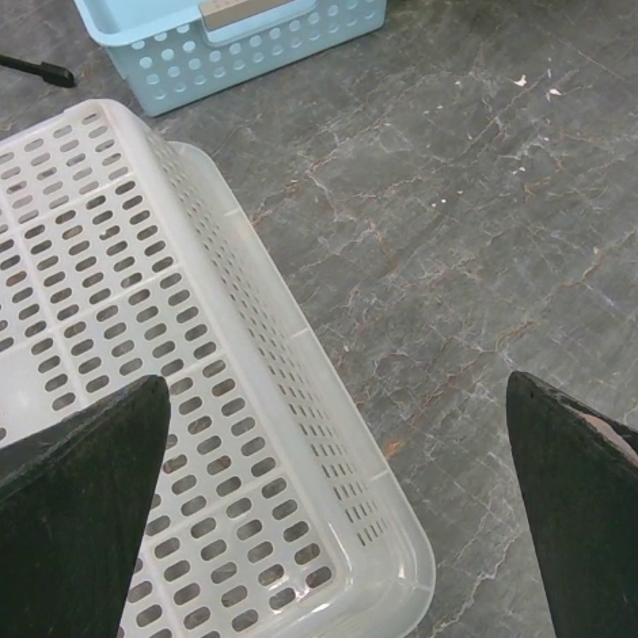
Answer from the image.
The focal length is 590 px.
* **distance from camera to the white basket at x=54, y=272:** 27.0 centimetres.
* **the white basket at x=54, y=272 horizontal side vs hand:** Left.
